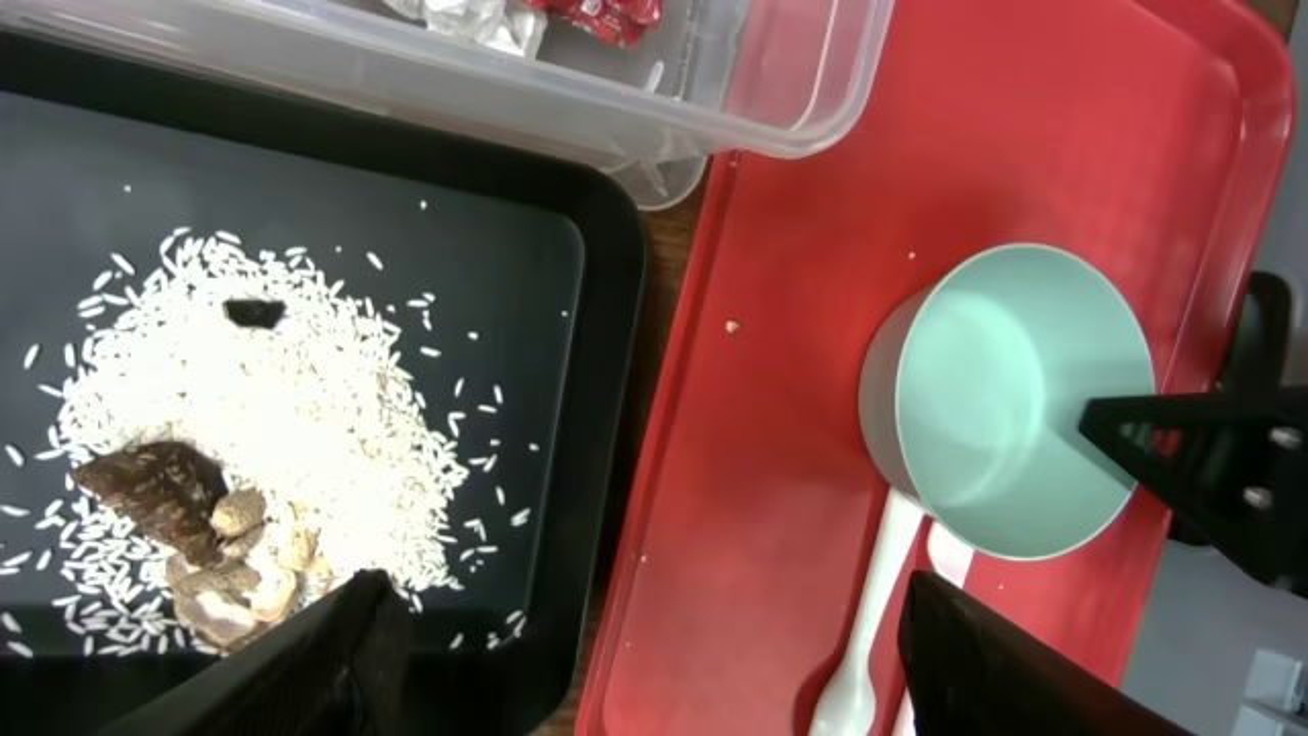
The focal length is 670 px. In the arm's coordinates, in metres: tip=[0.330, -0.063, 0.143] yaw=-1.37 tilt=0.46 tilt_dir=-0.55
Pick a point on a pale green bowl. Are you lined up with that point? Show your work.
Pale green bowl: at (1014, 344)
Spot straight below the gripper: (518, 414)
Offset right in the image ≈ 0.219 m
Offset up in the image ≈ 0.021 m
Image right, in the arm's axes = (cos(yaw), sin(yaw)) = (cos(-1.37), sin(-1.37)) = (0.199, -0.980)
Image up, in the arm's axes = (-sin(yaw), cos(yaw)) = (0.980, 0.199)
Move = offset right * image right + offset up * image up = 0.219 * (0.199, -0.980) + 0.021 * (0.980, 0.199) = (0.064, -0.210) m
New position = tip + move = (0.330, -0.063) + (0.064, -0.210) = (0.394, -0.273) m
Distance to move = sqrt(0.064^2 + (-0.210)^2) = 0.220 m
Lined up (within 0.02 m)? 0.220 >= 0.02, so no
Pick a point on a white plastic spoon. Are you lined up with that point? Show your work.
White plastic spoon: at (847, 704)
Spot straight below the gripper: (518, 414)
Offset right in the image ≈ 0.144 m
Offset up in the image ≈ -0.143 m
Image right, in the arm's axes = (cos(yaw), sin(yaw)) = (cos(-1.37), sin(-1.37)) = (0.199, -0.980)
Image up, in the arm's axes = (-sin(yaw), cos(yaw)) = (0.980, 0.199)
Move = offset right * image right + offset up * image up = 0.144 * (0.199, -0.980) + (-0.143) * (0.980, 0.199) = (-0.111, -0.170) m
New position = tip + move = (0.330, -0.063) + (-0.111, -0.170) = (0.219, -0.233) m
Distance to move = sqrt((-0.111)^2 + (-0.170)^2) = 0.203 m
Lined up (within 0.02 m)? 0.203 >= 0.02, so no
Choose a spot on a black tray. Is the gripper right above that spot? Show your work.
Black tray: at (274, 166)
Spot straight below the gripper: (518, 414)
Offset right in the image ≈ -0.072 m
Offset up in the image ≈ 0.081 m
Image right, in the arm's axes = (cos(yaw), sin(yaw)) = (cos(-1.37), sin(-1.37)) = (0.199, -0.980)
Image up, in the arm's axes = (-sin(yaw), cos(yaw)) = (0.980, 0.199)
Move = offset right * image right + offset up * image up = -0.072 * (0.199, -0.980) + 0.081 * (0.980, 0.199) = (0.065, 0.087) m
New position = tip + move = (0.330, -0.063) + (0.065, 0.087) = (0.395, 0.024) m
Distance to move = sqrt(0.065^2 + 0.087^2) = 0.109 m
Lined up (within 0.02 m)? 0.109 >= 0.02, so no
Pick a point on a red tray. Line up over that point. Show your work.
Red tray: at (1078, 123)
Spot straight below the gripper: (518, 414)
Offset right in the image ≈ 0.258 m
Offset up in the image ≈ 0.122 m
Image right, in the arm's axes = (cos(yaw), sin(yaw)) = (cos(-1.37), sin(-1.37)) = (0.199, -0.980)
Image up, in the arm's axes = (-sin(yaw), cos(yaw)) = (0.980, 0.199)
Move = offset right * image right + offset up * image up = 0.258 * (0.199, -0.980) + 0.122 * (0.980, 0.199) = (0.171, -0.229) m
New position = tip + move = (0.330, -0.063) + (0.171, -0.229) = (0.501, -0.292) m
Distance to move = sqrt(0.171^2 + (-0.229)^2) = 0.286 m
Lined up before the move (within 0.02 m)? 0.286 >= 0.02, so no
